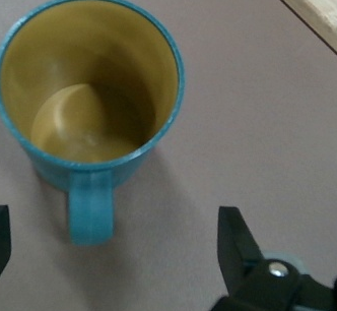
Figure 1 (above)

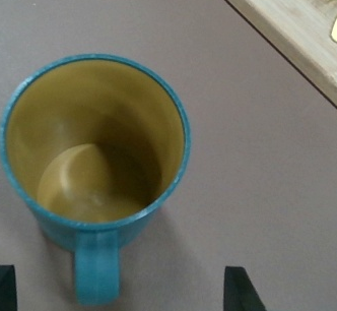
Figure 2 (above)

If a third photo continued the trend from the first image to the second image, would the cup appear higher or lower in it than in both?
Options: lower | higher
lower
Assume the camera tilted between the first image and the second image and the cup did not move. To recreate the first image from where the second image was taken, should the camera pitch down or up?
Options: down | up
down
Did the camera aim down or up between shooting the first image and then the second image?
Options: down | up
up
